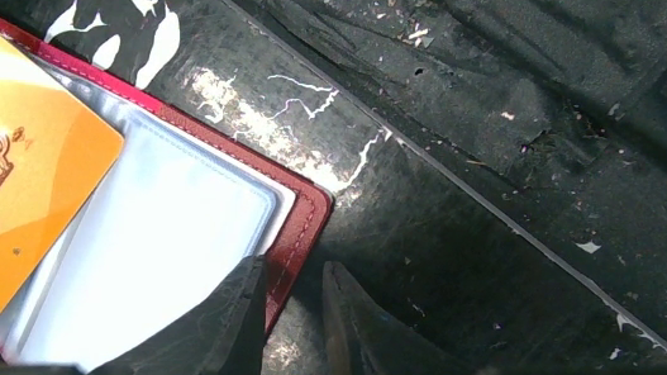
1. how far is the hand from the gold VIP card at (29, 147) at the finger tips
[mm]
86 mm
